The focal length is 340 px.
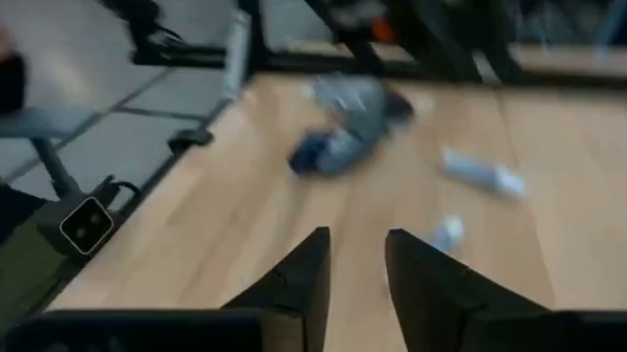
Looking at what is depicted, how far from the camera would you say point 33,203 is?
64.8 centimetres

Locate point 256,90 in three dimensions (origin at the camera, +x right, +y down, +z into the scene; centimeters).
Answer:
(-9.7, -14.5, 59.3)

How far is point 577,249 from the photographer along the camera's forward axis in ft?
0.993

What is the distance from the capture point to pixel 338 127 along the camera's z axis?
19.09 inches

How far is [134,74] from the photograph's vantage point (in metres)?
2.579

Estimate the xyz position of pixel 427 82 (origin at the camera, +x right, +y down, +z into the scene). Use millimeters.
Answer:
(193, -159, 580)

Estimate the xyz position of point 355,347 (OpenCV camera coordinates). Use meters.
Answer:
(0.032, 0.128, 0.252)

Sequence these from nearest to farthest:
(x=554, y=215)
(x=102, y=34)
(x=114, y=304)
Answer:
(x=114, y=304), (x=554, y=215), (x=102, y=34)

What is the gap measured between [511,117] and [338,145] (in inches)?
10.47

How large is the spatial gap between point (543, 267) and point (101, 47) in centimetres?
366.5

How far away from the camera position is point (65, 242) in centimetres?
30.8

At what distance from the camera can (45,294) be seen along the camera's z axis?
1.005ft

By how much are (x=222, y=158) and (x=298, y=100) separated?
17.5cm

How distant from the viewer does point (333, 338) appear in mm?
258

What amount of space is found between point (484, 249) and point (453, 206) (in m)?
0.059

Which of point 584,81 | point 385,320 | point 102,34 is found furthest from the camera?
point 102,34

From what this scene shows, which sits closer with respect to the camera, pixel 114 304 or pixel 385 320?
pixel 385 320

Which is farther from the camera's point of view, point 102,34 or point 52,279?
point 102,34

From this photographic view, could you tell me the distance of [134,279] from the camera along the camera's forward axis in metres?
0.312

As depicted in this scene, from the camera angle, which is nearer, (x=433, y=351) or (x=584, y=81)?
(x=433, y=351)

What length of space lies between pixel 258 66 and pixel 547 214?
51.1 cm

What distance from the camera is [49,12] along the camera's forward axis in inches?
115.86

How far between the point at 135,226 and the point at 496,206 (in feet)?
1.236
